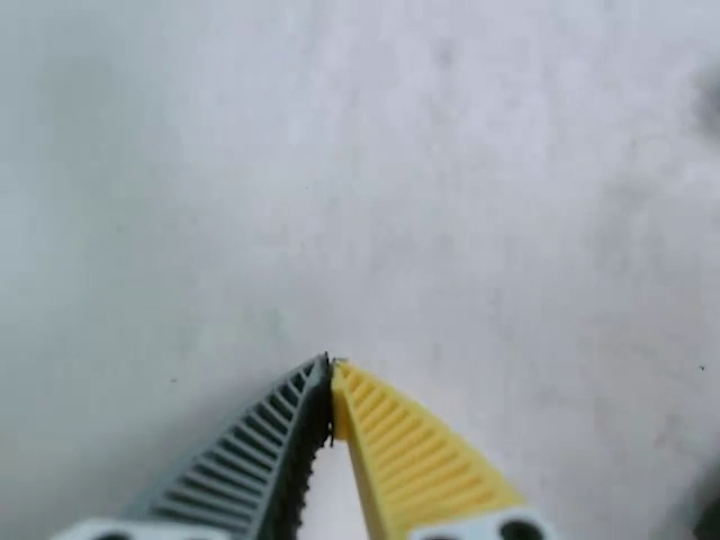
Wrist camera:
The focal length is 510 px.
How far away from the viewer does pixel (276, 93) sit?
I'd say 0.160 m.

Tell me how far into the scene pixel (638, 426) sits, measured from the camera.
0.138 m from the camera.

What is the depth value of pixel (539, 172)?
Depth: 0.153 m.

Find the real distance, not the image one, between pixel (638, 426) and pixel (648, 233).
It comes to 0.055 m.

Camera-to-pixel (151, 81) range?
0.161 m or so.

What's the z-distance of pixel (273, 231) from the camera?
About 0.151 m from the camera.

